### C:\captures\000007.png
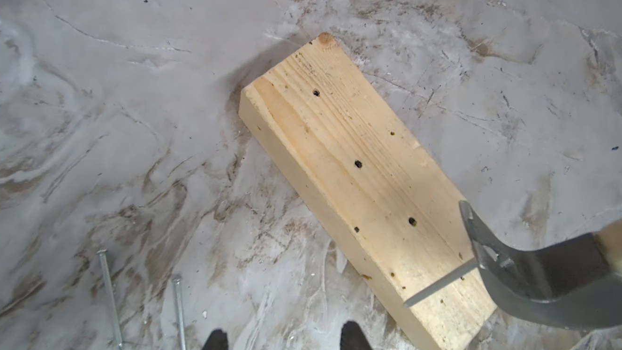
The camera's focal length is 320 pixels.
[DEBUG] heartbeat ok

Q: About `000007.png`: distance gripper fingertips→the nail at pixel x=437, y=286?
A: Roughly 5.5 in.
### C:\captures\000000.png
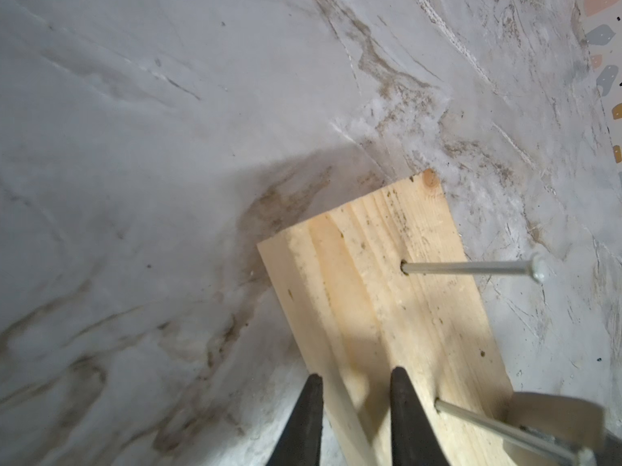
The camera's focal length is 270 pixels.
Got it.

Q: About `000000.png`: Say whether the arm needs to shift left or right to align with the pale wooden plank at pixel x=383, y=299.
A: Right.
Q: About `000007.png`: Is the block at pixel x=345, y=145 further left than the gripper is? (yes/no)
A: No.
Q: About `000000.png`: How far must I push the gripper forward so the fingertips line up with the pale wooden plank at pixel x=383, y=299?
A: Roughly 0.6 in.
